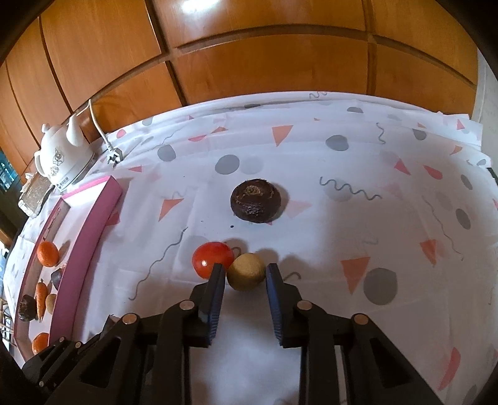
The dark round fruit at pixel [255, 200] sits 15.6 cm from the camera.
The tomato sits 13.0 cm from the camera.
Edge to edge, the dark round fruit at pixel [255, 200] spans 4.3 cm.
